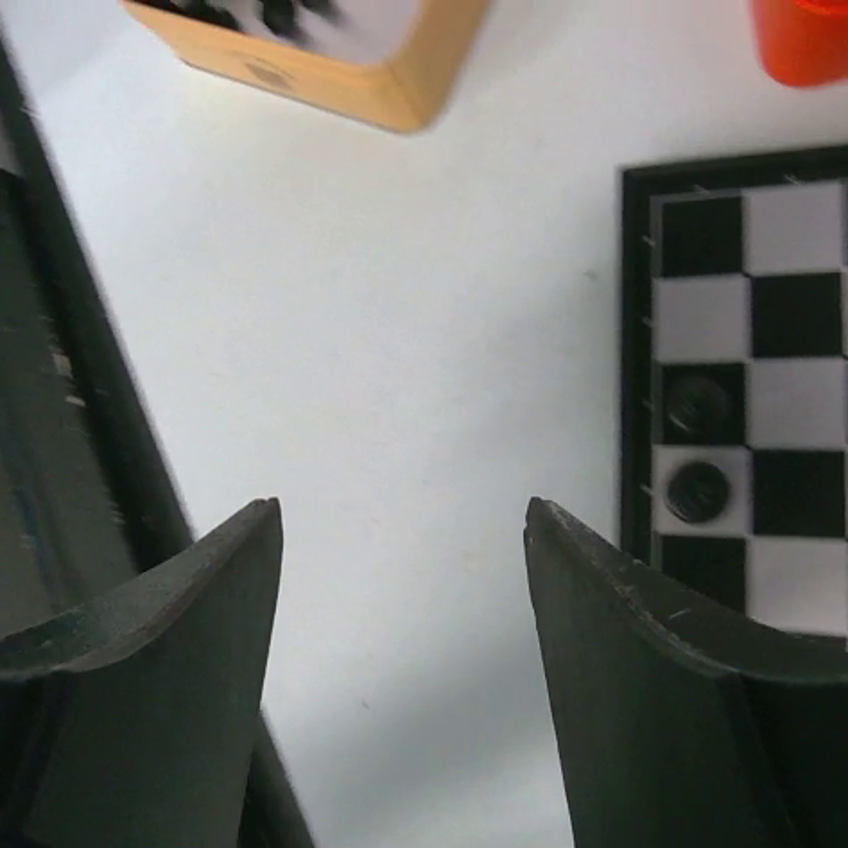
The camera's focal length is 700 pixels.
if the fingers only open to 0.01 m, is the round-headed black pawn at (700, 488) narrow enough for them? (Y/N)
N.

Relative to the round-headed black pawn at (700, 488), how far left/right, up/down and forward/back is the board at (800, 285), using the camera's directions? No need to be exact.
0.04 m to the right; 0.08 m up; 0.00 m back.

